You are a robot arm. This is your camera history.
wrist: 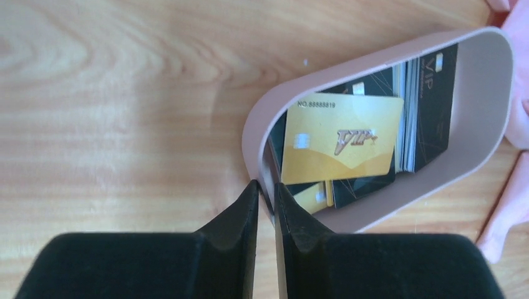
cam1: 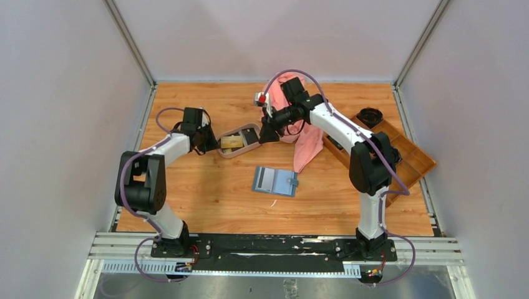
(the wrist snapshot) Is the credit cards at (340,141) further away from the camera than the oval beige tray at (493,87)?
no
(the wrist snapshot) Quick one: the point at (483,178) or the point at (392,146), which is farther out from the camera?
point at (483,178)
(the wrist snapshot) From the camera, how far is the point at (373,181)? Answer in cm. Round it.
19
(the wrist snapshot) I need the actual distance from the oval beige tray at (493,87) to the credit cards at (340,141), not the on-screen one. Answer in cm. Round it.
13
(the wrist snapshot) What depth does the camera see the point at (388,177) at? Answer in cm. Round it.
19
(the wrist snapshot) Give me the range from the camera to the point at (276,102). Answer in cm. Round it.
14
